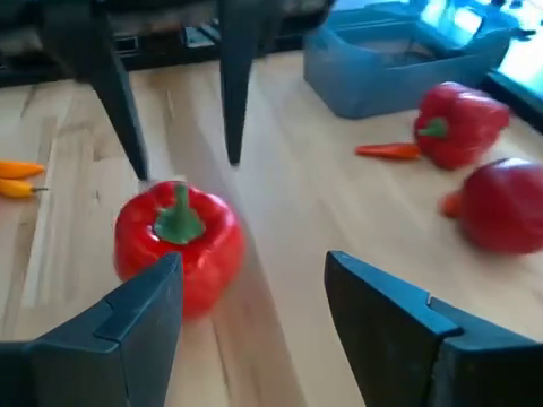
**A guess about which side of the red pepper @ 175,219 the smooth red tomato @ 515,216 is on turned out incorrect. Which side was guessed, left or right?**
Left

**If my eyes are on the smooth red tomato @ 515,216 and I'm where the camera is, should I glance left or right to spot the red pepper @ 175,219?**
Left

